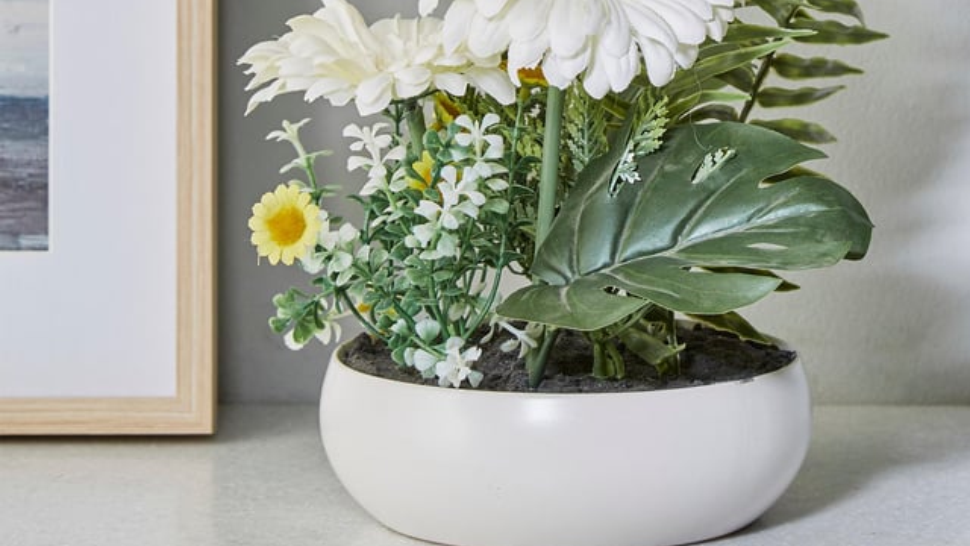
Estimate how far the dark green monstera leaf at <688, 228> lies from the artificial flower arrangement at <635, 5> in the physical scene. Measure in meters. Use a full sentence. The actual distance between the artificial flower arrangement at <635, 5> and the dark green monstera leaf at <688, 228> is close to 0.079m.
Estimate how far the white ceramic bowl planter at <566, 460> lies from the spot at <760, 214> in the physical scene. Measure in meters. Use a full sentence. The actual distance between the spot at <760, 214> and the white ceramic bowl planter at <566, 460> is close to 0.102m.
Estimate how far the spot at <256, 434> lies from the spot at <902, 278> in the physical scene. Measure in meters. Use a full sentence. The actual distance between the spot at <902, 278> and the spot at <256, 434> is close to 0.278m.
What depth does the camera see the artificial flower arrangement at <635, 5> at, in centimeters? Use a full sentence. The distance between the lens and the artificial flower arrangement at <635, 5> is 67.9cm.
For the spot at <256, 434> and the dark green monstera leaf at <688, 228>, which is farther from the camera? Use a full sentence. Depth comparison of the spot at <256, 434> and the dark green monstera leaf at <688, 228>: the farther is the spot at <256, 434>.
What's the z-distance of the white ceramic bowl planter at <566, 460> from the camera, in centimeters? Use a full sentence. The camera is separated from the white ceramic bowl planter at <566, 460> by 67.8cm.
